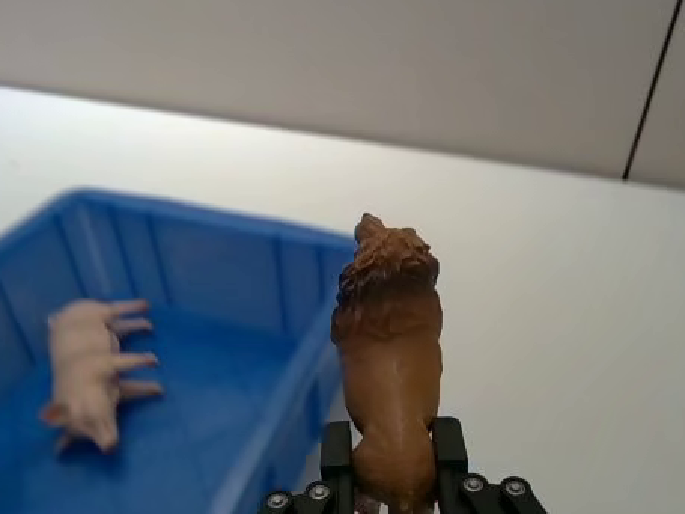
[INFO] the pale pink pig doll at <92, 376> or the blue box at <197, 263> farther away: The blue box
[INFO] the surface at <652, 397> camera distance: 30.7 cm
[INFO] the surface at <50, 276> z distance from camera: 32.2 cm
[INFO] sensor-to-brown shaggy doll at <387, 348> distance: 16.7 cm
